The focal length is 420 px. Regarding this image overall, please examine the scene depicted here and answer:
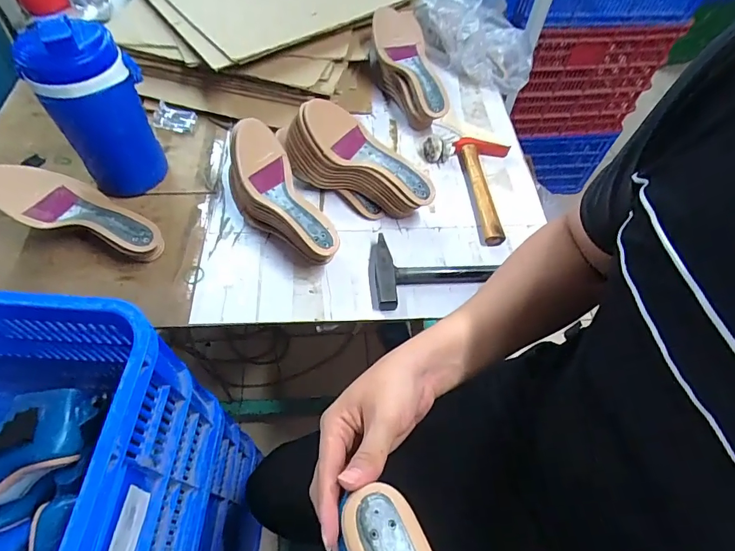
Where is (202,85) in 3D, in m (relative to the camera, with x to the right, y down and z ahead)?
(-0.334, -0.380, 0.851)

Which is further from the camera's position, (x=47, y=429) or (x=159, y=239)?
(x=159, y=239)

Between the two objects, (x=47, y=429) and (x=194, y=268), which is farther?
(x=194, y=268)

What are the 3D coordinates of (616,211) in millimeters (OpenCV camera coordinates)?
(196, -50, 343)

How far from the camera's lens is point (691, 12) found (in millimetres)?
1353

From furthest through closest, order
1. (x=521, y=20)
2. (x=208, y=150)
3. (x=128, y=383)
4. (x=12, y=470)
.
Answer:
(x=521, y=20), (x=208, y=150), (x=12, y=470), (x=128, y=383)

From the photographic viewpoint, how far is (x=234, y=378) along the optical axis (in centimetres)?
134.1

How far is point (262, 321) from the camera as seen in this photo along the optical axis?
587mm

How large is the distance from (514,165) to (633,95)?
1070mm

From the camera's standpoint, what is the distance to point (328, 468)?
308mm

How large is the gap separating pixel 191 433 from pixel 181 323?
15.7cm

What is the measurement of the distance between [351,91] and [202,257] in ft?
1.521

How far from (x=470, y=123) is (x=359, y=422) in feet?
2.310

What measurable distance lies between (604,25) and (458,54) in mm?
704

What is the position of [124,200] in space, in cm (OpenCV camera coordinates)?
(-41.3, -12.5, 70.7)

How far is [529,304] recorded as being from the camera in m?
0.424

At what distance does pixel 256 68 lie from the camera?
77.8 centimetres

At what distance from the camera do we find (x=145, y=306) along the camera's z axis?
589mm

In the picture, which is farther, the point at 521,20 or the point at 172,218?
the point at 521,20

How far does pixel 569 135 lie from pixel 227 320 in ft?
4.956

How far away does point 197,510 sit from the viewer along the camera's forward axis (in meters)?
0.624

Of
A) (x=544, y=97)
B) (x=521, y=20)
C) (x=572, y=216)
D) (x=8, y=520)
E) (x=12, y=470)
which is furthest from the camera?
(x=544, y=97)

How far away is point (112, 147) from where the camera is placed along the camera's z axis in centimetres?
65.2
